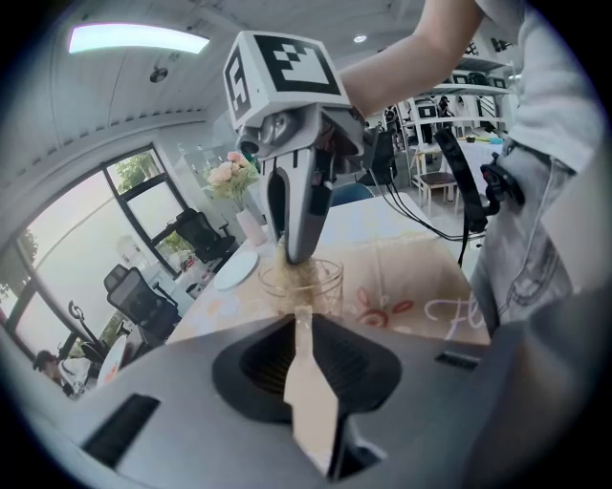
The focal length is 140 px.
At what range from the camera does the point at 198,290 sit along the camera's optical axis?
5.679 feet

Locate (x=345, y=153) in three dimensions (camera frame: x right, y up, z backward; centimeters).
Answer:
(3.7, 8.1, -11.3)

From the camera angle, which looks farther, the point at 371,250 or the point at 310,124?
the point at 371,250

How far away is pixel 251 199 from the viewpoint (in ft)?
8.646

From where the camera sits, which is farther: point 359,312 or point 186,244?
point 186,244

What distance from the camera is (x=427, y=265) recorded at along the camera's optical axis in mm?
181

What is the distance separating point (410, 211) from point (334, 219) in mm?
207

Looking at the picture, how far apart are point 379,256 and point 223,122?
4028 millimetres

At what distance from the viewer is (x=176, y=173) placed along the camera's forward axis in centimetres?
172.9

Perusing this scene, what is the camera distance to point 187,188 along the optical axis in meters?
1.855

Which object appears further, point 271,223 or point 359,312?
point 359,312

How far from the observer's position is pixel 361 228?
325mm

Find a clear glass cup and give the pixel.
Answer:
(304, 285)

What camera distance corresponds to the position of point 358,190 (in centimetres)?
51.9

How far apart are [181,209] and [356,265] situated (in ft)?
9.616

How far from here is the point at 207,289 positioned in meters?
0.377

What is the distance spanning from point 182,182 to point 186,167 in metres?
0.357

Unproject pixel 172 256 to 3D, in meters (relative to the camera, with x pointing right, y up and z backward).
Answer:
(-2.095, -0.202, -1.840)
